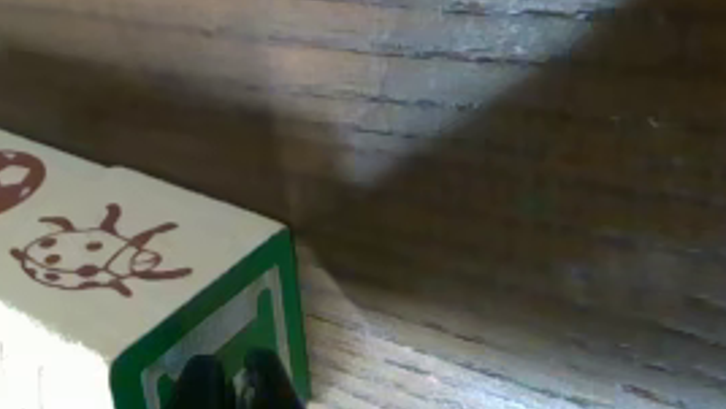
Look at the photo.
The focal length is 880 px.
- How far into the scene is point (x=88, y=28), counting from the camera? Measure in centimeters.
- approx. 10.9 centimetres
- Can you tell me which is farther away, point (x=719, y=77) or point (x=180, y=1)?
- point (x=180, y=1)
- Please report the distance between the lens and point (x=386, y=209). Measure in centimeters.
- approx. 9.5 centimetres
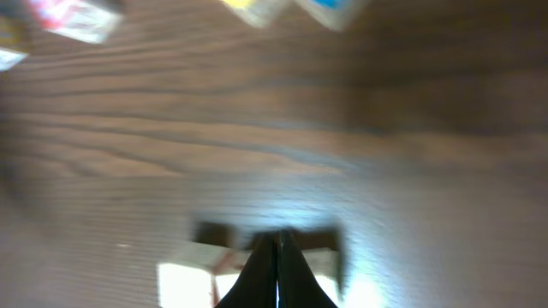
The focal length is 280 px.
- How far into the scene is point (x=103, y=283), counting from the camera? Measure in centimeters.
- approx. 21.8 centimetres
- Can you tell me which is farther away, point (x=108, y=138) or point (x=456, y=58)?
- point (x=108, y=138)
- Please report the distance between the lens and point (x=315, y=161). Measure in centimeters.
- approx. 15.9 centimetres
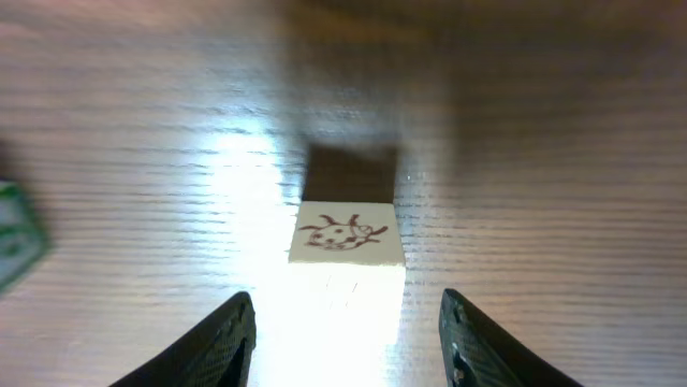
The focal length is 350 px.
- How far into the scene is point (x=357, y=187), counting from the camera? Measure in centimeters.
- approx. 11.2 centimetres
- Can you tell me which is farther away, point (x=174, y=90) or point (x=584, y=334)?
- point (x=584, y=334)
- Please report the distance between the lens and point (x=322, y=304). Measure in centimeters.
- approx. 8.7 centimetres
